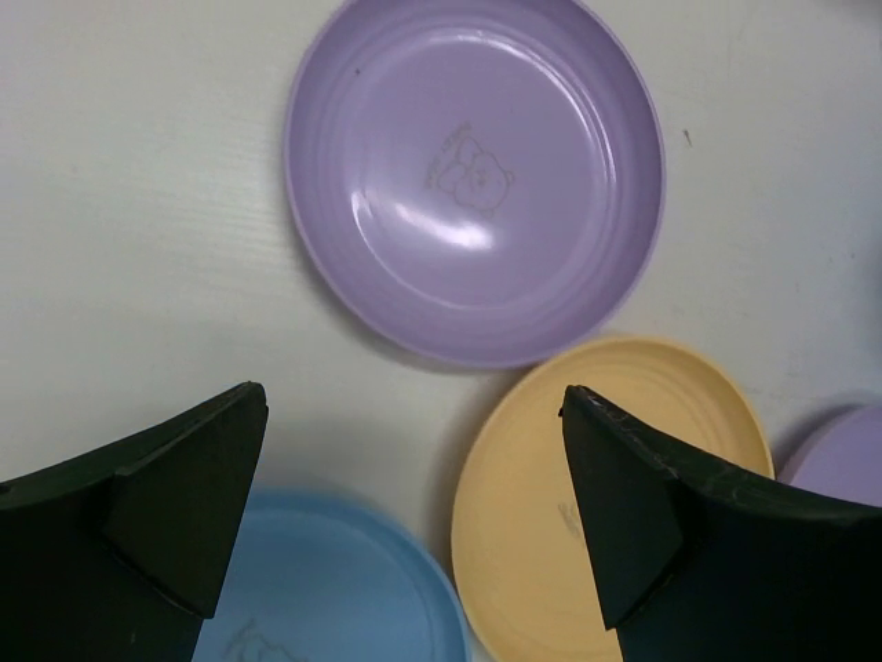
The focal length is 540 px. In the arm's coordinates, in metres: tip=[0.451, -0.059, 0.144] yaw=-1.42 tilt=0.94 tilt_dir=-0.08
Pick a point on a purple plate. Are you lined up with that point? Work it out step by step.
Purple plate: at (476, 179)
Spot straight below the gripper: (346, 374)
Offset right in the picture: about 0.067 m
Offset up in the picture: about 0.103 m
Picture right, in the arm's axes = (cos(yaw), sin(yaw)) = (cos(-1.42), sin(-1.42)) = (0.150, -0.989)
Picture up, in the arm's axes = (-sin(yaw), cos(yaw)) = (0.989, 0.150)
Move = offset right * picture right + offset up * picture up = 0.067 * (0.150, -0.989) + 0.103 * (0.989, 0.150) = (0.112, -0.051) m
New position = tip + move = (0.451, -0.059) + (0.112, -0.051) = (0.563, -0.110) m
Distance to move = sqrt(0.112^2 + (-0.051)^2) = 0.123 m
Lined up (within 0.02 m)? 0.123 >= 0.02, so no
